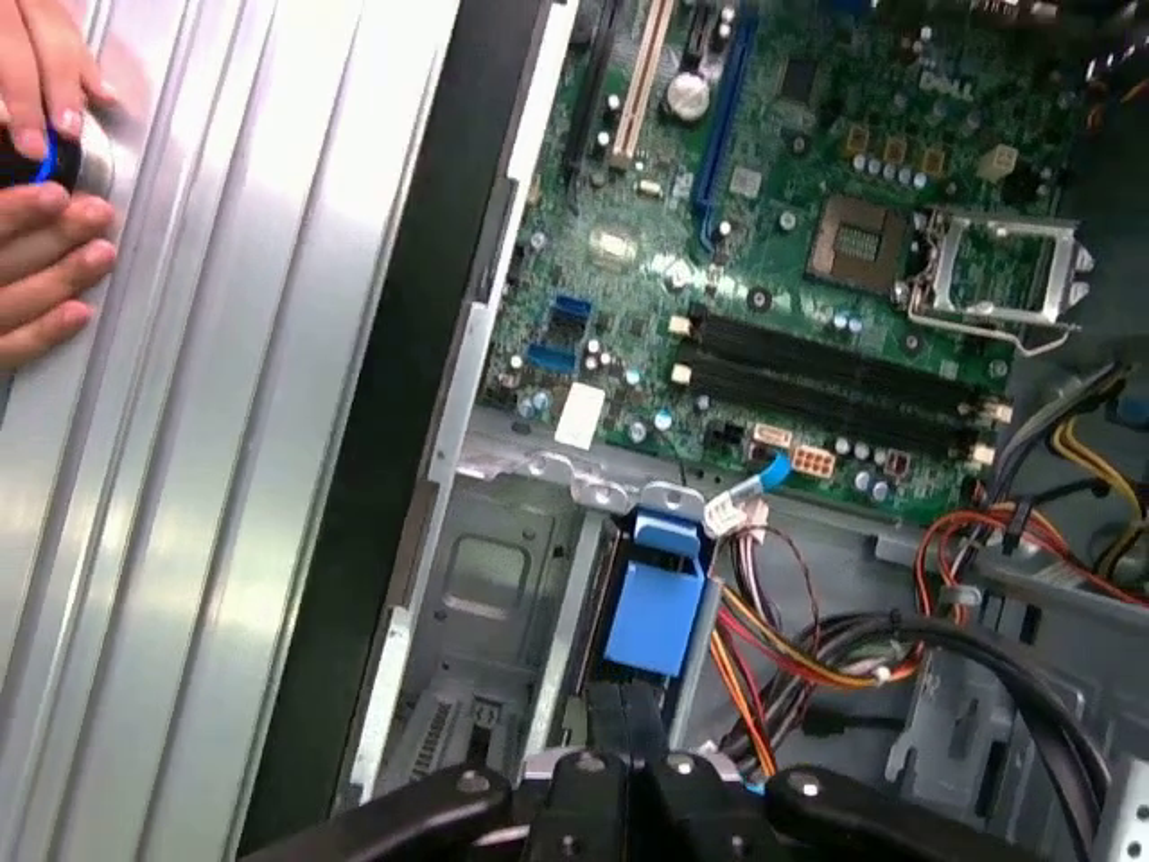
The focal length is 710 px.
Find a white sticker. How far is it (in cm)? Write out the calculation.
Pixel: (577, 430)
Endpoints: (571, 444), (588, 387)
Size in pixels = sqrt((588 - 571)^2 + (444 - 387)^2) = 59 px
Real size ≈ 2.3 cm
Distance = focal length * real size / size in pixels = 710 * 2.3 / 59 = 27.7 cm
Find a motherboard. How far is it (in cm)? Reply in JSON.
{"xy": [792, 243], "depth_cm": 32.8}
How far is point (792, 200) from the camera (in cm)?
32.8
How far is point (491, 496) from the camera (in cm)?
33.8
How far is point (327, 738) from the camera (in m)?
0.166
